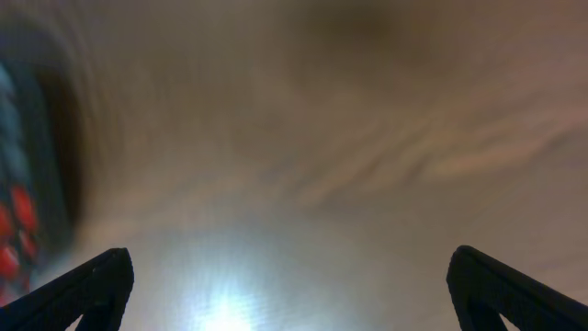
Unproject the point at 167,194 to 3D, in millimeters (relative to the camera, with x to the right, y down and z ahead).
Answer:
(-112, 27, 269)

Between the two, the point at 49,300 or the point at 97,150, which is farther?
the point at 97,150

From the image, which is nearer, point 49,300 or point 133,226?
point 49,300

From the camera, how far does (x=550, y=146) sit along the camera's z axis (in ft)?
0.827

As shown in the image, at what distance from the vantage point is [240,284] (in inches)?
10.41

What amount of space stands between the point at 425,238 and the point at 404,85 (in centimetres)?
13.4

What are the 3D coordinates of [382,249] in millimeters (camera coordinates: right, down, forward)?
(79, 74, 259)

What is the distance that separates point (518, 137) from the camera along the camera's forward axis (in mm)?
254

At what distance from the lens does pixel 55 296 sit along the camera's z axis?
64 millimetres

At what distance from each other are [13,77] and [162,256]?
0.633 feet

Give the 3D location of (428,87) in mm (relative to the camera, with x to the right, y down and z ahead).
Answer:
(119, -66, 258)

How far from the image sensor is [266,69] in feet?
0.869

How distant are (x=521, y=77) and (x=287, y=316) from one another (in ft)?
0.953

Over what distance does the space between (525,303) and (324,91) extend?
0.727 ft

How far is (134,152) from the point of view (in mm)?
271

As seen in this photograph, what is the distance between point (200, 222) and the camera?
267 mm

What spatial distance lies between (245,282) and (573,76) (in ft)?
1.095

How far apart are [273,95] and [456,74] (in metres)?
0.160

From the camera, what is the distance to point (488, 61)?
0.255m

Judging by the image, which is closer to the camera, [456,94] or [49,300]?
[49,300]

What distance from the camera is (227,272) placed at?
0.265 m
